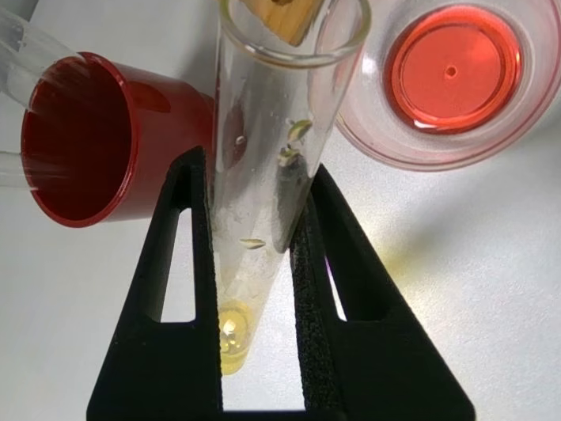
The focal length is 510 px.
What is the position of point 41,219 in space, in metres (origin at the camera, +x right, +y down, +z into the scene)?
(-0.190, 0.008, 0.384)

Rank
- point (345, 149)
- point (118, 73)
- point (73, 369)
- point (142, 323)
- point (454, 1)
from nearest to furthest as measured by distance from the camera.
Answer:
1. point (142, 323)
2. point (118, 73)
3. point (454, 1)
4. point (345, 149)
5. point (73, 369)

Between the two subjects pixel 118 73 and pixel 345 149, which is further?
pixel 345 149

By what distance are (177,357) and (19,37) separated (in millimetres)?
388

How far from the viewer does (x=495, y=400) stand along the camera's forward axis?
238 millimetres

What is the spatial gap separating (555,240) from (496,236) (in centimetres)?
2.1

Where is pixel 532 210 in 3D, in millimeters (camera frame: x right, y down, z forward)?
(103, -1, 229)

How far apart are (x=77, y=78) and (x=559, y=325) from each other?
9.34 inches

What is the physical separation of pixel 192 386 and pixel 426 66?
20.7 cm

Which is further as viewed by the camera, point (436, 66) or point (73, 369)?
point (73, 369)

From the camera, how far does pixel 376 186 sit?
0.26 metres

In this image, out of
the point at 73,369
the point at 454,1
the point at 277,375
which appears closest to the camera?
the point at 454,1

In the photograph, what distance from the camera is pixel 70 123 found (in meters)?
0.26

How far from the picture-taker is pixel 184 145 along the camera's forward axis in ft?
0.81

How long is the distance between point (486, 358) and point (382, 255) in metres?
0.06

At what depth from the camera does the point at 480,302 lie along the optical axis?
0.786 ft

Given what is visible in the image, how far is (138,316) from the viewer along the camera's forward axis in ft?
0.27

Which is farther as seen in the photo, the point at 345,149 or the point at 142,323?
the point at 345,149

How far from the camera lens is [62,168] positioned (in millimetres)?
259

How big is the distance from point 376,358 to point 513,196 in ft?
0.58

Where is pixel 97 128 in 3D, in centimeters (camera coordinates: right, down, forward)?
(-10.0, -4.5, 26.8)

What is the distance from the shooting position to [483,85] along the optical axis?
23.2cm

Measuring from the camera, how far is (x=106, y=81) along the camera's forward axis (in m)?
0.24
